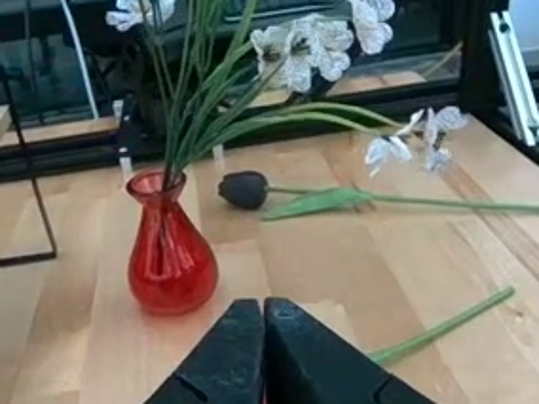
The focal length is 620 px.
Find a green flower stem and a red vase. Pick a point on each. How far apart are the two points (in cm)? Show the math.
Green flower stem: pixel (505, 294), depth: about 43.5 cm
Red vase: pixel (171, 266), depth: about 45.0 cm
Difference across the image: about 23.9 cm
Depth difference = 45.0 - 43.5 = 1.5 cm
Total distance = sqrt(difference across the image^2 + depth difference^2) = sqrt(23.9^2 + 1.5^2) = 23.9 cm
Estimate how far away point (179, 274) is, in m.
0.451
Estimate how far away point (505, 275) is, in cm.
45.4
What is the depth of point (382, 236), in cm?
52.2
